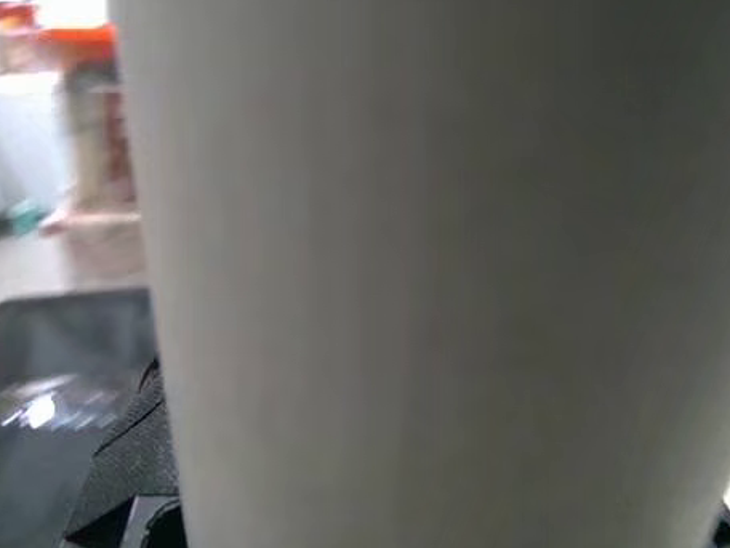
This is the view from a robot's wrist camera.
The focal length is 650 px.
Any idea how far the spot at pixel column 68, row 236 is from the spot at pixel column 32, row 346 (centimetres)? 41.7cm
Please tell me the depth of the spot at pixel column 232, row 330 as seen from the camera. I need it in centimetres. 4.9cm
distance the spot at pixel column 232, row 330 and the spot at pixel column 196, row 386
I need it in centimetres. 0.9cm
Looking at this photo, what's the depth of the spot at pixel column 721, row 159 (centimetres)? 4.1cm
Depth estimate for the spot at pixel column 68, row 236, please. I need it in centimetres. 91.6cm
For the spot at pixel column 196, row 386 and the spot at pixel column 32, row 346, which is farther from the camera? the spot at pixel column 32, row 346
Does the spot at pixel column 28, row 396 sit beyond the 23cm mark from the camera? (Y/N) Y
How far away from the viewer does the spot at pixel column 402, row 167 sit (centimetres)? 4.0cm
